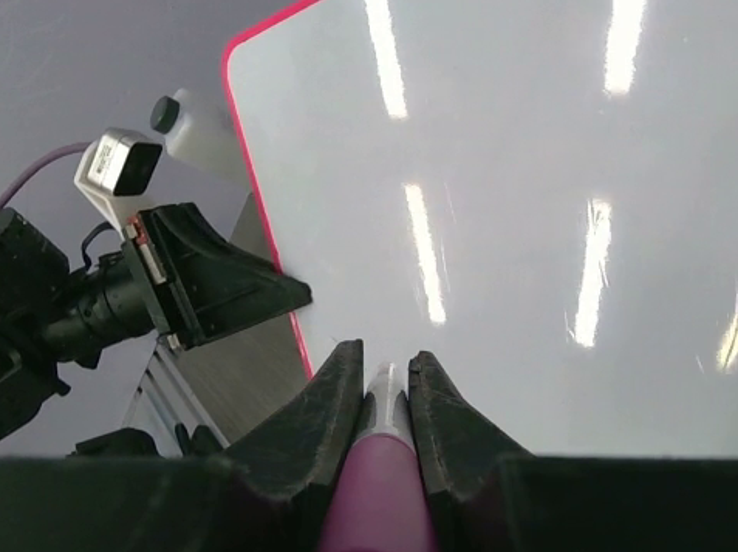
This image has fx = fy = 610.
- Give me the depth of the pink marker at pixel (376, 511). Answer in cm. Tell me briefly.
- That's 7 cm.
- camera distance: the surface at (170, 354) less than the surface at (2, 340)?
- No.
- Check whether the surface at (54, 48) lies at a greater depth than the surface at (330, 333).
- Yes.
- Estimate how far from the lens the surface at (574, 45) is. Answer in cm. Tell me briefly.
- The depth is 26 cm.
- Give the depth of the surface at (5, 353) relative to the camera. Answer in cm. Tell me briefly.
- Around 43 cm.
- Straight-line distance, the pink marker at pixel (376, 511) to the surface at (170, 354), in cm? Tell me briefly.
- ~83 cm
